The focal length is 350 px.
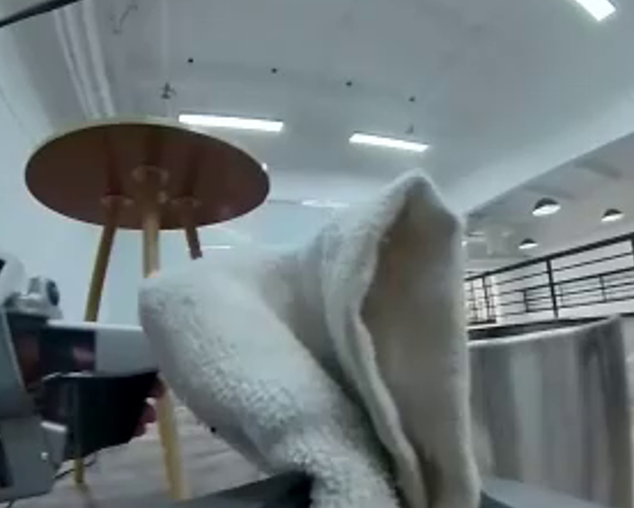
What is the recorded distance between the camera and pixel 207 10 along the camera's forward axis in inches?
134.40

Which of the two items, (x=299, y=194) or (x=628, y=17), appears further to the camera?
(x=299, y=194)

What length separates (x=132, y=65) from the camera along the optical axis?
3924mm

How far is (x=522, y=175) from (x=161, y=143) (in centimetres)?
514.6

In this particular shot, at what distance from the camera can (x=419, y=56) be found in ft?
13.721

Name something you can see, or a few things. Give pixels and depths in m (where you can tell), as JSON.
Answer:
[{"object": "cloth", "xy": [341, 401]}, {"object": "bin", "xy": [554, 410], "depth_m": 0.131}]

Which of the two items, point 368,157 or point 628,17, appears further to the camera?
point 368,157

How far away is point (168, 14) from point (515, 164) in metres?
4.858

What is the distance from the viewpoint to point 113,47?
337.1 cm

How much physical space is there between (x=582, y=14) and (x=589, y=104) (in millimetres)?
1118

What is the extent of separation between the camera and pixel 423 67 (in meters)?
4.385

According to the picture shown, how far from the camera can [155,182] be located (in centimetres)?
78.0

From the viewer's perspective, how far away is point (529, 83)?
4284mm

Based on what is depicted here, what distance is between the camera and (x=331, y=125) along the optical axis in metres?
5.583

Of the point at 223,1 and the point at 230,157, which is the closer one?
the point at 230,157

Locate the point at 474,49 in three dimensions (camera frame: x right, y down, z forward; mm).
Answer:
(1923, -2727, 3950)

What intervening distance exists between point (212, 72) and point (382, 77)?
224.9 cm

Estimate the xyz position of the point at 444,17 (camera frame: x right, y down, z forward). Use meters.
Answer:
(1.360, -2.806, 3.529)
